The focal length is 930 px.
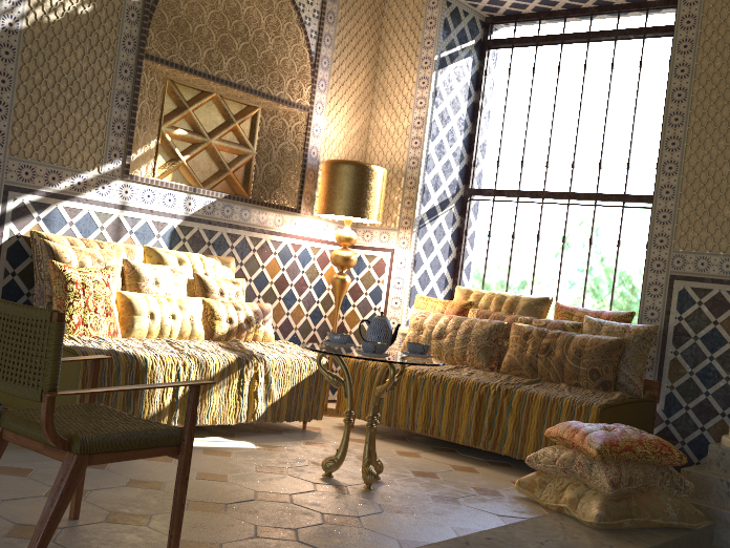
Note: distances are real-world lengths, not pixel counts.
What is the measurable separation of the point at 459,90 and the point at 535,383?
166 inches

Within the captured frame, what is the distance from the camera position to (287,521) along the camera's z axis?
5647mm

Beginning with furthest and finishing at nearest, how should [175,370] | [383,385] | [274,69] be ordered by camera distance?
[274,69]
[175,370]
[383,385]

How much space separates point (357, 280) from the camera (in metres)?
11.3

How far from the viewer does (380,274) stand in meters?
11.1

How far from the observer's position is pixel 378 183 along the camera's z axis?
10217 millimetres

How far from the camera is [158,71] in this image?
904 cm

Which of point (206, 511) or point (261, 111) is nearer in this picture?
point (206, 511)

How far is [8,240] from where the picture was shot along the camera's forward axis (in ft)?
25.5

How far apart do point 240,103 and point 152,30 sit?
1573 millimetres

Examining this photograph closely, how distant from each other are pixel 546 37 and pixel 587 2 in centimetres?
65

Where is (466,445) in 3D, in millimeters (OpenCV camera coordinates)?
(1020, 1731, 9381)

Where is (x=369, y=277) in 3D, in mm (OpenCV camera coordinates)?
(56, 45, 11188)

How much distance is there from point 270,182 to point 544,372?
3.72 m

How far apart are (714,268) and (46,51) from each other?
6.29 metres

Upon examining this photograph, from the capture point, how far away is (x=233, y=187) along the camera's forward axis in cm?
1011

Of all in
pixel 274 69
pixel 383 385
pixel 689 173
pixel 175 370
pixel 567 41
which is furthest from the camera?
pixel 567 41

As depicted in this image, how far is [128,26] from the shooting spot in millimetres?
8508

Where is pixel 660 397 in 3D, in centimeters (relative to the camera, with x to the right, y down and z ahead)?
(281, 118, 890)

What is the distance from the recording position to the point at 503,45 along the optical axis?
11.5 m

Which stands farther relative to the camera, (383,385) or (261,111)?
(261,111)

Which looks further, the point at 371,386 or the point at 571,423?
the point at 371,386

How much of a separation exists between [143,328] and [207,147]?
8.39ft
